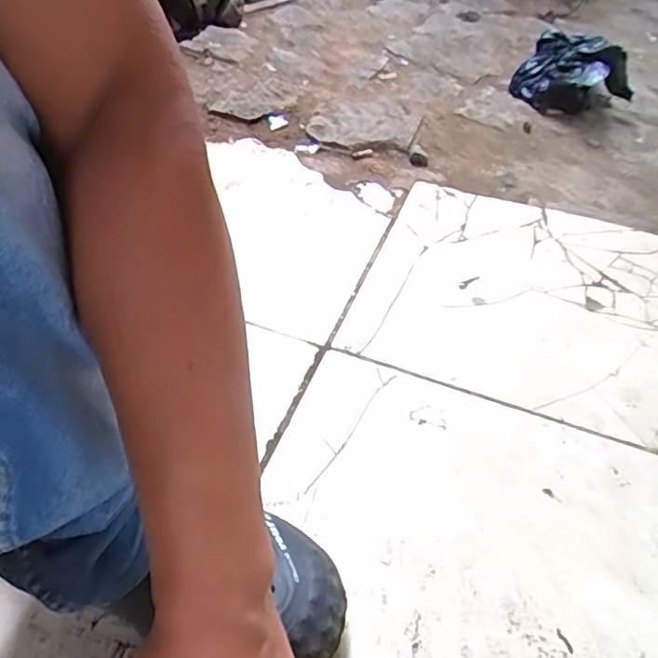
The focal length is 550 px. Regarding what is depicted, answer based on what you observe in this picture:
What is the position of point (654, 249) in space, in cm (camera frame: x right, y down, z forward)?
(41.3, -10.0, 69.4)

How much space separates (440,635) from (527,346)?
0.308 meters

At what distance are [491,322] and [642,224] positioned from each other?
29.1 centimetres

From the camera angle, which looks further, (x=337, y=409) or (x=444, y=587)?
(x=337, y=409)

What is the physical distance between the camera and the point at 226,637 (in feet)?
0.753

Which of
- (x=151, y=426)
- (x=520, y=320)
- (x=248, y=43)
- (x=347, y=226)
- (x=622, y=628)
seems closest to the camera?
(x=151, y=426)

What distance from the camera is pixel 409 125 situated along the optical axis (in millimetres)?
895

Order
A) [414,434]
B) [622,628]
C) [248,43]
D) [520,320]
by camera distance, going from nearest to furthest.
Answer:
1. [622,628]
2. [414,434]
3. [520,320]
4. [248,43]

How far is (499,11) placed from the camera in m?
1.170

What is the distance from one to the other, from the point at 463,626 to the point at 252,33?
1089 mm

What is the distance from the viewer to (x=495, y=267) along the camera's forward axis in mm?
685

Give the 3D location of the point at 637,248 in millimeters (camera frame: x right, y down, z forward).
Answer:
(392, -102, 694)

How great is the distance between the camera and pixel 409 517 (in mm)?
466

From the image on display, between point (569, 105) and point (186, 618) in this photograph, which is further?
point (569, 105)

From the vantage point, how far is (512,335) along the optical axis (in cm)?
60.1

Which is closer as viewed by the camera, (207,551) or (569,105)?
(207,551)

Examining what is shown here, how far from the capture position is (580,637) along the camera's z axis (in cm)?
40.2

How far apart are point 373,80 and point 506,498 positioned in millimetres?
799

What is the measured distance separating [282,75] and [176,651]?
3.201 ft

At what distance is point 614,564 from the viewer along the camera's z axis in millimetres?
438

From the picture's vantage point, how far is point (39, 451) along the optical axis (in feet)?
0.770

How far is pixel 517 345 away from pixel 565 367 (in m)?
0.053

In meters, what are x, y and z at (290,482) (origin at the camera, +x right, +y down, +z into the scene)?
(-0.034, 0.135, 0.483)
